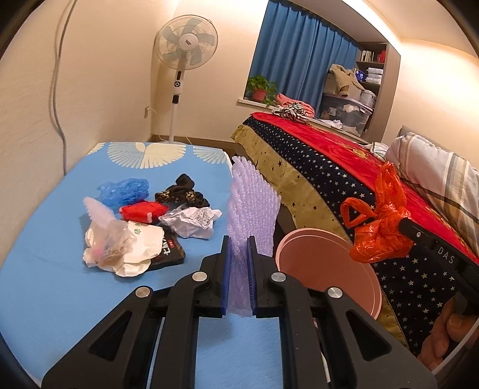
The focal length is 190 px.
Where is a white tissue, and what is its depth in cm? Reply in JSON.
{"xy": [192, 222], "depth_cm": 27.9}
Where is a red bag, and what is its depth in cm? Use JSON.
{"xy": [378, 241], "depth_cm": 16.7}
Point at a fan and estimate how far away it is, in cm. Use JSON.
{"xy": [187, 42], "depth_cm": 85.5}
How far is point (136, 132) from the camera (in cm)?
98.8
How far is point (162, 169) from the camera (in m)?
0.45
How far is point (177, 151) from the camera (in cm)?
55.6
